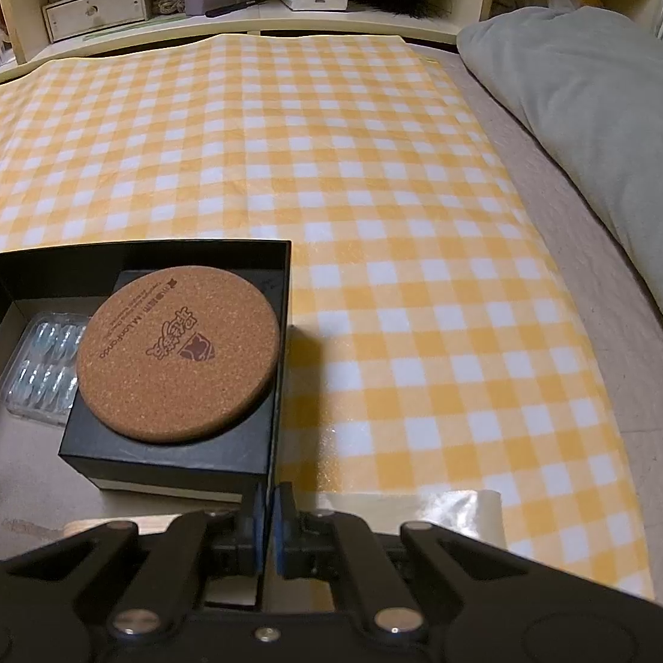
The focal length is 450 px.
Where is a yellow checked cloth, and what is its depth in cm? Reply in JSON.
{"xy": [443, 362], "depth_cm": 25.5}
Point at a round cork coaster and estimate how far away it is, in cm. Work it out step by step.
Location: (179, 348)
Edge pixels: (94, 414), (260, 292)
Apparent size = sqrt((260 - 94)^2 + (414 - 292)^2) = 206 px
True size ≈ 9.5 cm
Distance from the camera = focal length * true size / apparent size = 450 * 9.5 / 206 = 20.8 cm
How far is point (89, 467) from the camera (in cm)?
19.1
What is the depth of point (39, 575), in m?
0.061
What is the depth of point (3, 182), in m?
0.359
